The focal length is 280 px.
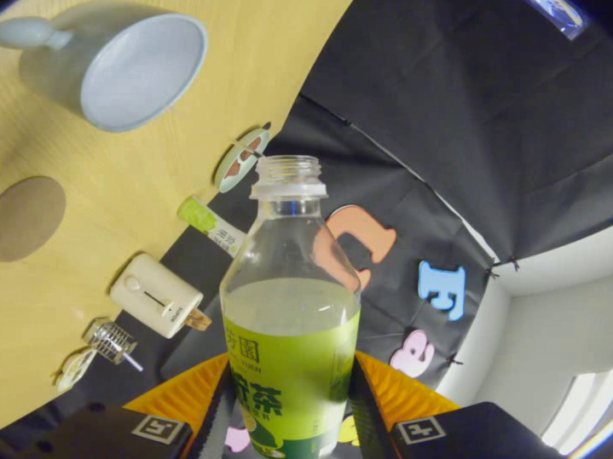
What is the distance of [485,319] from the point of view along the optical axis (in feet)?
4.65

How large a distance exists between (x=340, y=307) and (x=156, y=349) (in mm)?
802

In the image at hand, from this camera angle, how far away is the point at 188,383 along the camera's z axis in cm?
9.6

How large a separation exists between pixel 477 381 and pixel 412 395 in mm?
2075

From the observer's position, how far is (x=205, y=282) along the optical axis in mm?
751

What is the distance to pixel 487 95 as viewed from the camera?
2.323 ft

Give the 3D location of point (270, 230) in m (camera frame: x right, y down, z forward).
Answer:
(-0.015, 0.000, 0.113)

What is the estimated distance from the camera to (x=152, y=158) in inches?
14.98

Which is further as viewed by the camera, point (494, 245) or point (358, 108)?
point (494, 245)

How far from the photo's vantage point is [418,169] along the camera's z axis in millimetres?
1094

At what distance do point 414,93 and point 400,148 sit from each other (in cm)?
28.9

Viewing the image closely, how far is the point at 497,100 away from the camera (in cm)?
70.5

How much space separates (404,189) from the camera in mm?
1092

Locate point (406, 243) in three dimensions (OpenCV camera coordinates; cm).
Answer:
(40.2, 6.4, 105.7)

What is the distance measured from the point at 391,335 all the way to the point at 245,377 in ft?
3.34

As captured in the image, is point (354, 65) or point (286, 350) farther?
point (354, 65)

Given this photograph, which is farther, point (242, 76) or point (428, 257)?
point (428, 257)

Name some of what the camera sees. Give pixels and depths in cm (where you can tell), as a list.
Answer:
- round brown coaster [24, 219]
- pale blue mug [118, 65]
- green-and-white tube [210, 226]: 56.4 cm
- round disc [244, 157]
- clear juice bottle [290, 303]
